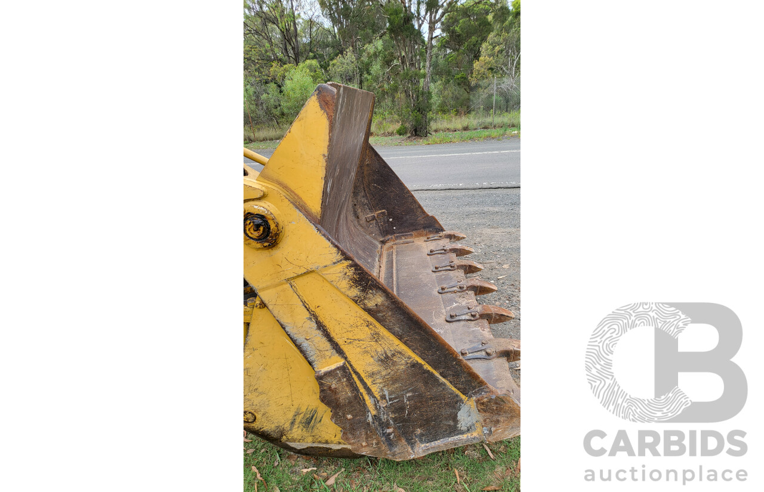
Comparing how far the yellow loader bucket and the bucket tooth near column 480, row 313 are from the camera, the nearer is the yellow loader bucket.
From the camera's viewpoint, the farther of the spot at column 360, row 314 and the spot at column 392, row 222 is the spot at column 392, row 222.
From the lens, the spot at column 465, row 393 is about 173cm away.
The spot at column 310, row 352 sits 166cm from the camera.
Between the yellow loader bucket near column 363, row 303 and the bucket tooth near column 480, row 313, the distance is 83cm.
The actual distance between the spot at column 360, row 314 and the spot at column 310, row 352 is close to 23cm.
